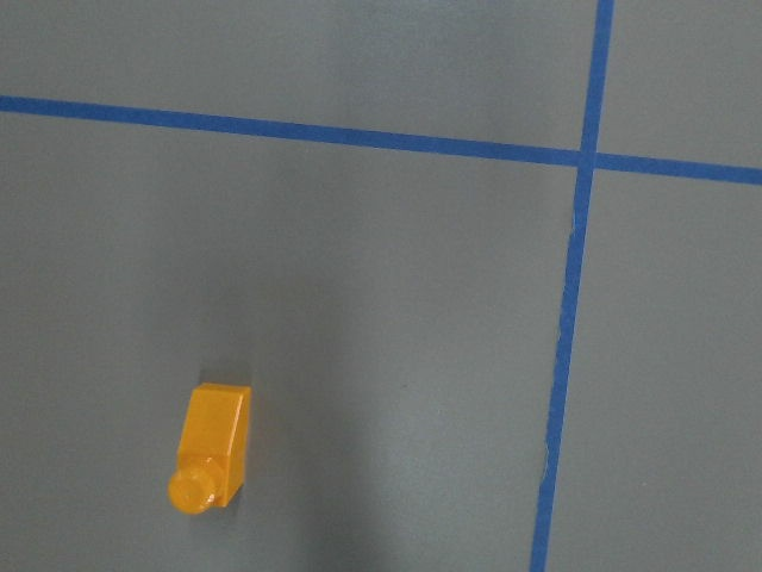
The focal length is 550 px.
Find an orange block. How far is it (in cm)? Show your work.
Location: (207, 479)
Endpoints: (198, 513), (230, 385)
Apparent size = sqrt((230 - 198)^2 + (513 - 385)^2) = 132 px
Physical size ≈ 7.5 cm
Distance from the camera = focal length * physical size / apparent size = 550 * 7.5 / 132 = 31.2 cm
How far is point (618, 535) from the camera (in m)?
0.356
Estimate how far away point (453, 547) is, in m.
0.357
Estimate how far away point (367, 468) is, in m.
0.356
